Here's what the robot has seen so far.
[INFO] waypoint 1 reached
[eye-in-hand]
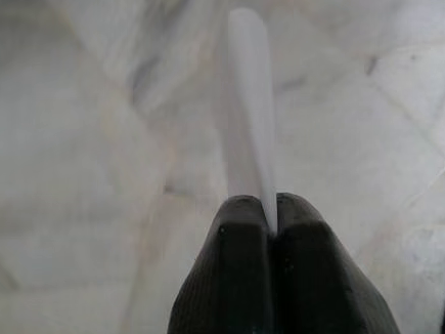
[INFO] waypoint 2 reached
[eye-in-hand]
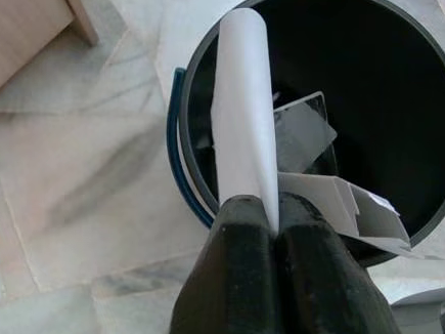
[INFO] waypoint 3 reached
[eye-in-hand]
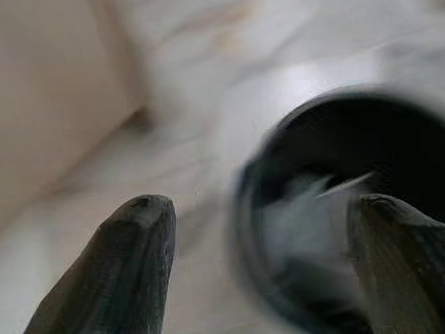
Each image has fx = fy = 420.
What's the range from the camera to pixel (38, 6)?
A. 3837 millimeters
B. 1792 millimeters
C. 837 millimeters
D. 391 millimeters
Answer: D
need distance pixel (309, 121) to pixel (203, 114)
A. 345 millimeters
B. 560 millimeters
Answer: A
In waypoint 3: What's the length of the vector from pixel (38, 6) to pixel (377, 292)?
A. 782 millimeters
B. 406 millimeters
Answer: B
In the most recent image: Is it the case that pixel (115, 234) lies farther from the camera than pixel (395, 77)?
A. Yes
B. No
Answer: B
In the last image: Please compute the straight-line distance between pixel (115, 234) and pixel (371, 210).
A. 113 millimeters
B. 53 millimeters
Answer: B
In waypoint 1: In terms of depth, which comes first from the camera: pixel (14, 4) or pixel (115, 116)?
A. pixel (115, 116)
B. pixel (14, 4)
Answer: A
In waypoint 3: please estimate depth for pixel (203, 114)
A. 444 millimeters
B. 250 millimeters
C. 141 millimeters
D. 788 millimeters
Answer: D
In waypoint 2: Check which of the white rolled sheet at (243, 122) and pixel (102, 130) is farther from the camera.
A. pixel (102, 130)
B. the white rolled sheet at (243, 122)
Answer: A
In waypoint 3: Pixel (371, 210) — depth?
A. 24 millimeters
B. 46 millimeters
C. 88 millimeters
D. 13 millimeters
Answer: C
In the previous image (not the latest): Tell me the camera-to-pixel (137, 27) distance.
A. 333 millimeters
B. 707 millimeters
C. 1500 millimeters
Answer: B
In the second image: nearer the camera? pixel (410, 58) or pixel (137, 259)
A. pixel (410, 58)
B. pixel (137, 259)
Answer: A
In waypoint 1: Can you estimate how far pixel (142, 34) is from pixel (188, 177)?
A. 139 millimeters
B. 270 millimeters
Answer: B
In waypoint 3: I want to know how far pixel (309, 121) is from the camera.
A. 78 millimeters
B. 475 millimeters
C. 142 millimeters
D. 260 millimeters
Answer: B
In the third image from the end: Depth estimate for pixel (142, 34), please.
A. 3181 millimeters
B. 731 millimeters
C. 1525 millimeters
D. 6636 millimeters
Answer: B
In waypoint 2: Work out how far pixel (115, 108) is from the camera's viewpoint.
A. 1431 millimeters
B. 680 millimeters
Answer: B
